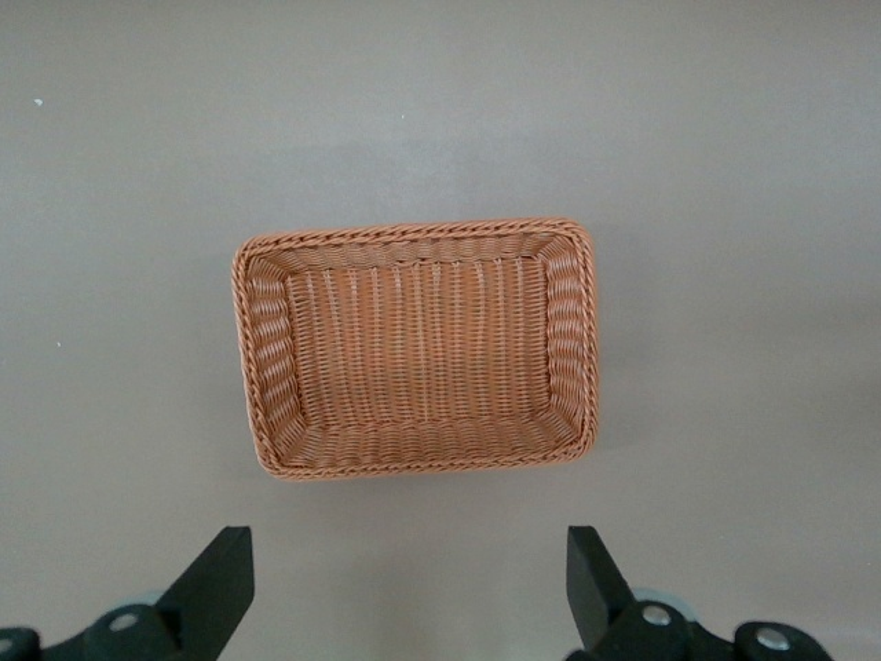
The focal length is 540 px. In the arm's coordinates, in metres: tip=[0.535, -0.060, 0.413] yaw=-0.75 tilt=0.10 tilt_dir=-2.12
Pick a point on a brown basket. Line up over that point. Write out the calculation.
Brown basket: at (255, 400)
Going straight down, the gripper lands at: (427, 322)
Gap right in the picture: about -0.166 m
Gap up in the picture: about -0.062 m
Picture right, in the arm's axes = (cos(yaw), sin(yaw)) = (cos(-0.75), sin(-0.75)) = (0.732, -0.682)
Picture up, in the arm's axes = (-sin(yaw), cos(yaw)) = (0.682, 0.732)
Move = gap right * picture right + gap up * picture up = -0.166 * (0.732, -0.682) + (-0.062) * (0.682, 0.732) = (-0.164, 0.068) m
Target = tip + move = (0.535, -0.060) + (-0.164, 0.068) = (0.371, 0.008) m
Distance to move = sqrt((-0.164)^2 + 0.068^2) = 0.178 m
Lined up to begin with (within 0.02 m)? 0.178 >= 0.02, so no
